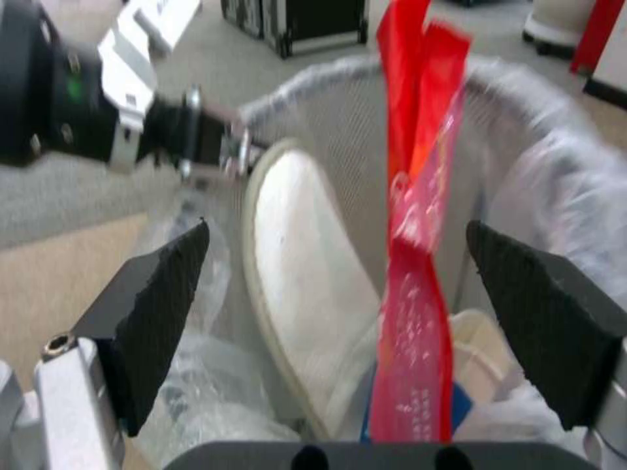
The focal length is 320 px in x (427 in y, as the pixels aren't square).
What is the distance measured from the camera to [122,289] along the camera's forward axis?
79 mm

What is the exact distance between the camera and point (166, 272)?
8.9 centimetres

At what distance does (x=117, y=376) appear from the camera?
0.223 ft

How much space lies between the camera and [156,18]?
0.162 metres

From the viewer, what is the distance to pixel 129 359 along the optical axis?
70 millimetres

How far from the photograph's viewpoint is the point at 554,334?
83 mm

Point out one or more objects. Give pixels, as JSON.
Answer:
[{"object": "white slipper", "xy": [307, 273]}, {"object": "red wrapper", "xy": [418, 196]}]

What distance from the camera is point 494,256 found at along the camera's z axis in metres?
0.109

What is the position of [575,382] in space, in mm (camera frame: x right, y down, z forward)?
(64, 27, 77)

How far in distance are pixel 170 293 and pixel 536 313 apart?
10.4 centimetres

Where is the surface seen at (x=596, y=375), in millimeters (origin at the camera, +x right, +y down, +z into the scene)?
(64, 24, 72)

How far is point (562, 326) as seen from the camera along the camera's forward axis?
8.0 cm
